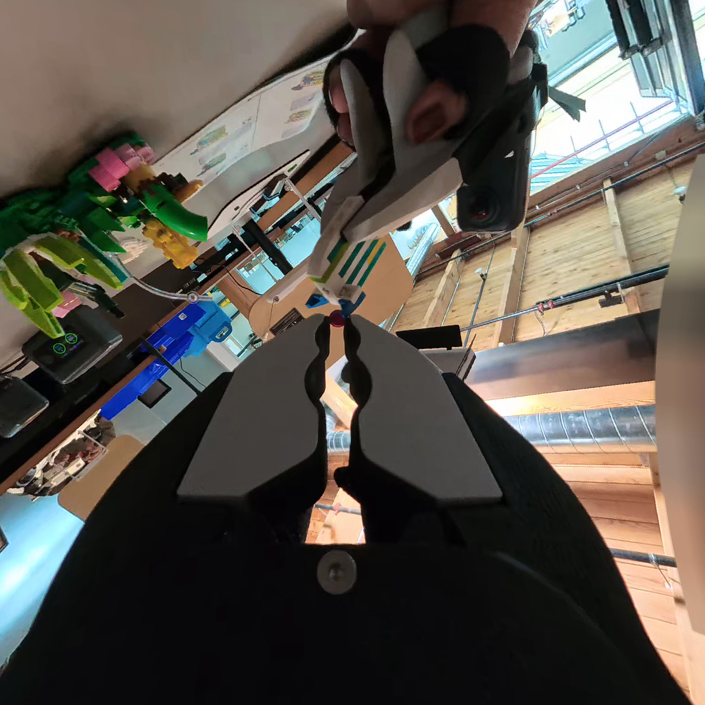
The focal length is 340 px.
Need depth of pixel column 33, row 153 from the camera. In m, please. 0.130 meters
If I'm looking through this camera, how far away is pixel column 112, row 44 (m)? 0.112 meters
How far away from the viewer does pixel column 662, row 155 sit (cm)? 444.5 centimeters
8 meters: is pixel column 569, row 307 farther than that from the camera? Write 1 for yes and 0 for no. 0
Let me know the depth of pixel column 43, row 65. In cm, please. 10.1 centimeters
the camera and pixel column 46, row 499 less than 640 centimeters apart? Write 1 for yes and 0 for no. 1
